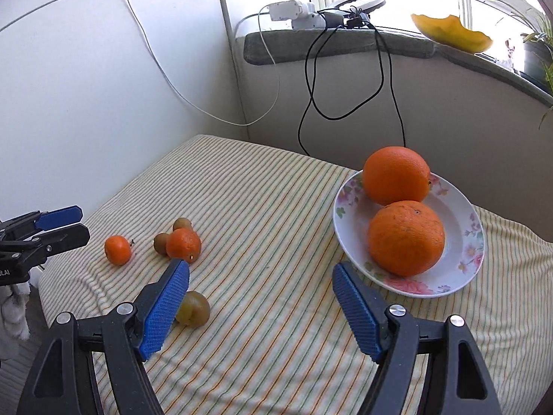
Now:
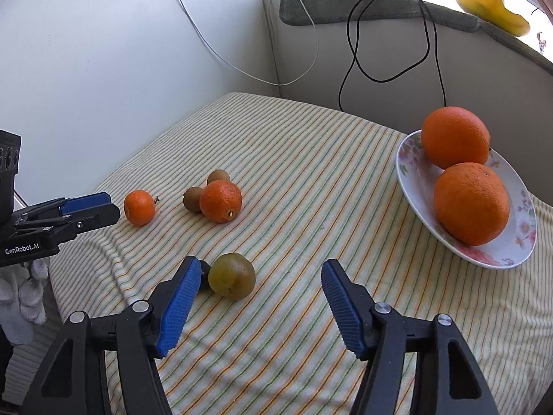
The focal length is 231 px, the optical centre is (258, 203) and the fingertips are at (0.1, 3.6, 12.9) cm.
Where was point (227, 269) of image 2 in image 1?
[186, 303]
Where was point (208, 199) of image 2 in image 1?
[173, 245]
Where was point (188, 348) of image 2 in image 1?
[161, 366]
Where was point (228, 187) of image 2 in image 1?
[188, 235]
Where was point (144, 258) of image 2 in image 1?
[124, 293]
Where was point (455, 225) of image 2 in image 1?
[385, 261]
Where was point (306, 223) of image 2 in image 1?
[254, 264]
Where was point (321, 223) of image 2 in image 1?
[267, 263]
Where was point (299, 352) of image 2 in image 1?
[247, 369]
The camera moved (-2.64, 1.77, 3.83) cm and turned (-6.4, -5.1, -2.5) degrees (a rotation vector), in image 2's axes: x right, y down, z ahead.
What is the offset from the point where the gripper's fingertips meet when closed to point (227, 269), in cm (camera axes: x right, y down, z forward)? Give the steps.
In image 1: (186, 303)
Lens distortion: too large to triangulate
Depth ≈ 14.2 cm
Right of the camera ≈ -2.0 cm
Down from the camera ≈ 4.2 cm
From the fingertips = (right, down, depth) − fingertips = (-2.0, 4.2, 14.2) − (0.1, 3.6, 12.9) = (-2.1, 0.6, 1.3) cm
Between the fingers? maybe
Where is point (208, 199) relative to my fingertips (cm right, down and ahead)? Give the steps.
In image 1: (173, 245)
Lens distortion: too large to triangulate
Depth ≈ 19.6 cm
Right of the camera = (x − centre x) × depth ÷ focal length = (208 − 258) × 19.6 ÷ 231 = -4.2 cm
Down from the camera = (y − centre y) × depth ÷ focal length = (199 − 203) × 19.6 ÷ 231 = -0.3 cm
From the fingertips = (right, down, depth) − fingertips = (-4.2, -0.3, 19.6) − (0.1, 3.6, 12.9) = (-4.3, -3.9, 6.7) cm
Between the fingers? no
